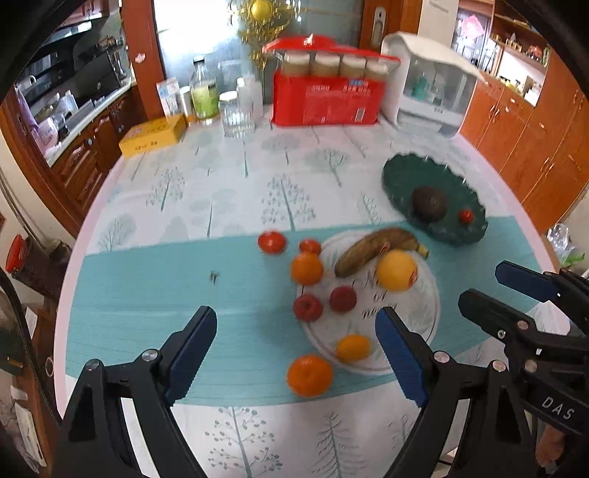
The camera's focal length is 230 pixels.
Looking at the dark green scalloped plate near (405, 172) and the red sticker near (413, 277), the one further back is the dark green scalloped plate.
A straight line from the red sticker near (413, 277) to the table near (154, 206) would be 43.5 cm long.
Between the white cabinet near (427, 84) and the white plate near (424, 323), the one that lies farther from the camera is the white cabinet.
Looking through the camera, the table near (154, 206) is about 36.0 cm away.
Comparing how far the small red tomato near (465, 215) and the red fruit near (343, 298) are from the camera, the farther is the small red tomato.
The distance between the lens and the yellow box near (153, 134) is 44.1 cm.
